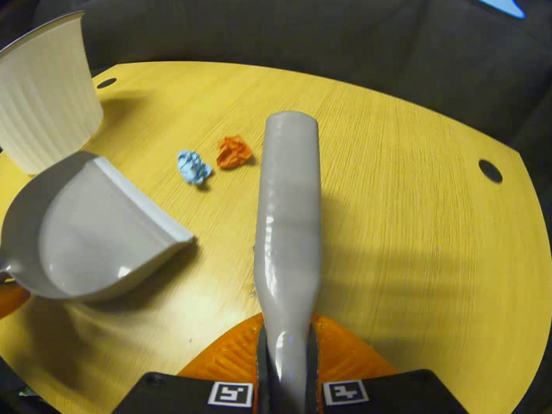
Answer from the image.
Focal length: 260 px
<question>camera to the surface at column 365, row 384 distance pls
Give it in cm.</question>
<answer>6</answer>
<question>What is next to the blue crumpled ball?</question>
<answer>An orange crumpled ball</answer>
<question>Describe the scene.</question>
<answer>A gripper with orange fingers holds a long grey handle over a yellow table. A grey dustpan and a white bin are on the left, and two small crumpled balls, one blue and one orange, lie near the middle. The background is dark.</answer>
<question>Which of the surface at column 409, row 187 or the surface at column 410, row 380 is the shorter distance from the camera?</question>
<answer>surface at column 410, row 380</answer>
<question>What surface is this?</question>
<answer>A yellow wood-grain tabletop</answer>
<question>Tell me the distance from the viewpoint to the surface at column 154, row 314. Give it in cm.</question>
<answer>17</answer>
<question>From where this photo was taken, how far away is the small broom at pixel column 288, row 213? Give it in cm.</question>
<answer>12</answer>
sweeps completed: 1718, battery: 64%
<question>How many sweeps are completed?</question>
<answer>1718 sweeps have been completed.</answer>
